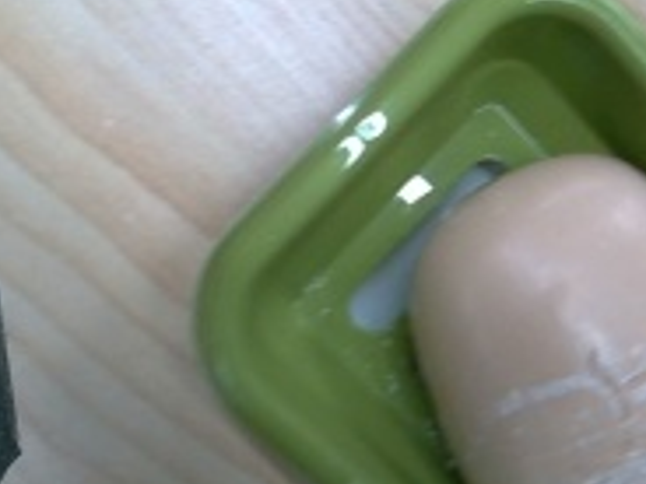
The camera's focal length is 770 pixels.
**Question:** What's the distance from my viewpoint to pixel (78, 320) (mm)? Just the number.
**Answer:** 151

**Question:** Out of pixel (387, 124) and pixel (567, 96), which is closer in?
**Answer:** pixel (387, 124)

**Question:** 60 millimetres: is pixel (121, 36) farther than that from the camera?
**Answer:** Yep.

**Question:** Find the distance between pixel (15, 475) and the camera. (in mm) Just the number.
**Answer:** 150

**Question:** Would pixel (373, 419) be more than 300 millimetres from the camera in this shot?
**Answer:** Nope.

